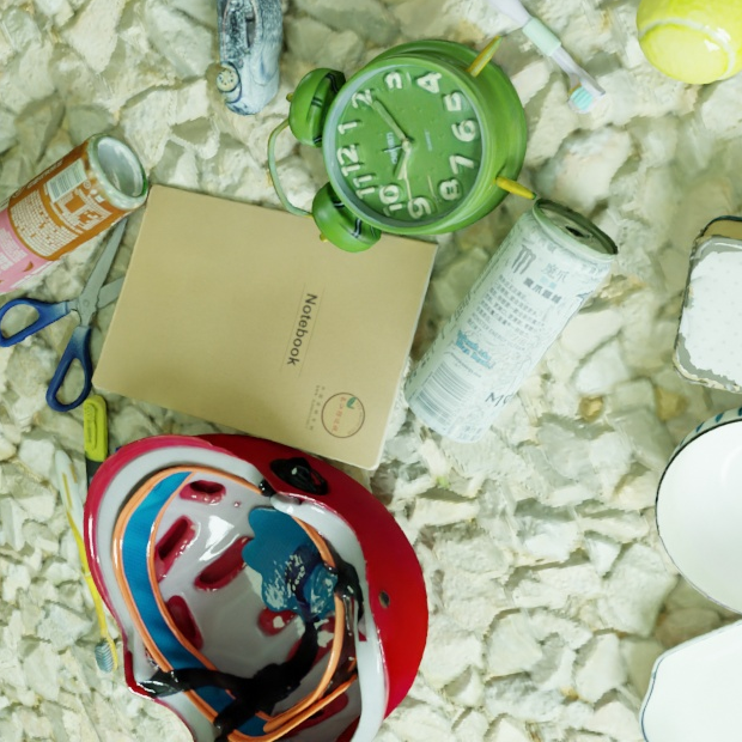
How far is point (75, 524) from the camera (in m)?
0.862
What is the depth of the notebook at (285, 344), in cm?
71.5
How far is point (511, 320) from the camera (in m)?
0.619
